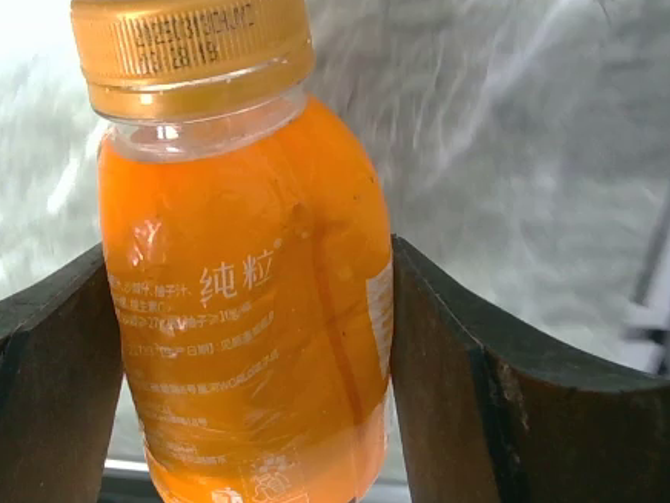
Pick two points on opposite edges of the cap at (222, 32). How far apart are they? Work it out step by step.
Physical size ≈ 3.8 cm
Edges: (81, 61), (307, 16)
Apparent size = sqrt((307 - 81)^2 + (61 - 16)^2) = 230 px
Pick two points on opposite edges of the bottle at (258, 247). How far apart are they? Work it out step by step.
Physical size ≈ 5.2 cm
Edges: (107, 274), (387, 225)
Apparent size = sqrt((387 - 107)^2 + (274 - 225)^2) = 284 px
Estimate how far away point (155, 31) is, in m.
0.089
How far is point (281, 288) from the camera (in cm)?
10.2
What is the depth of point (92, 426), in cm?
11.5
